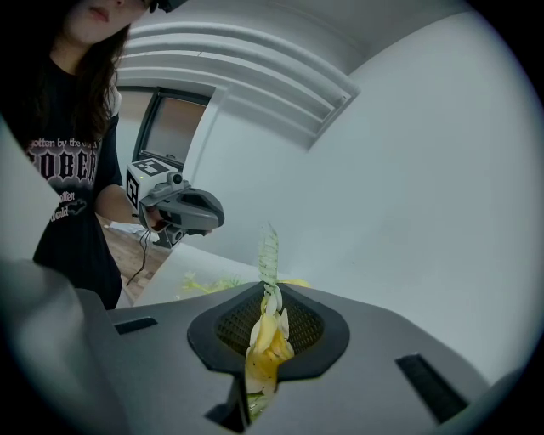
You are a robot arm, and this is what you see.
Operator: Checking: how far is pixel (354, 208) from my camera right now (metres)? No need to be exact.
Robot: 0.43 metres
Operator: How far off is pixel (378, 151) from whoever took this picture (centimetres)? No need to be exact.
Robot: 38 centimetres
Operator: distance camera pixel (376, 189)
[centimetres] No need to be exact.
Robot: 36 centimetres
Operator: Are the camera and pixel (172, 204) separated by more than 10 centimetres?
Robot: Yep
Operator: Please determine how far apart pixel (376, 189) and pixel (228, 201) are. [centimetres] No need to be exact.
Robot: 113 centimetres
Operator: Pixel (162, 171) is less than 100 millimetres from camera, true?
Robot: Nope
